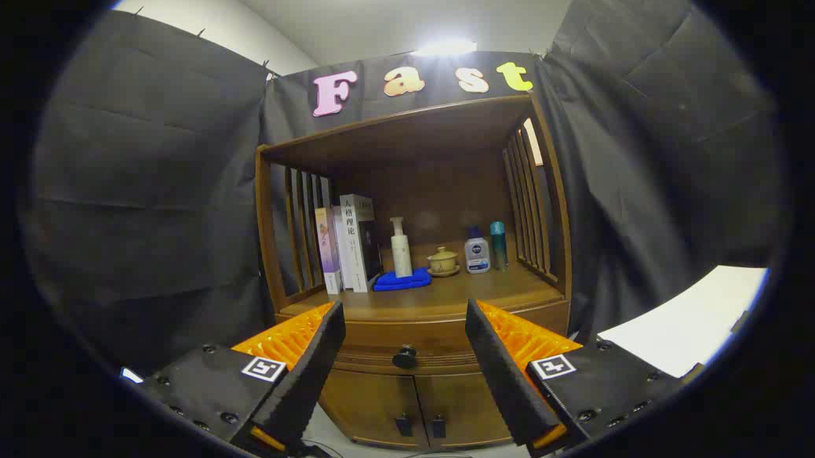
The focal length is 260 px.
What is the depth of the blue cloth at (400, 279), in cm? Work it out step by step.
Physical size ≈ 13.3 cm
Endpoints: (375, 283), (430, 275)
Size in pixels = √((430 − 375)² + (283 − 275)²) = 56 px
Distance from the camera = focal length × physical size / size in pixels = 260 × 13.3 / 56 = 61.8 cm
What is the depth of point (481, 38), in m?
2.00
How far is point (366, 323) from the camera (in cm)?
39.2
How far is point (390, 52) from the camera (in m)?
2.40
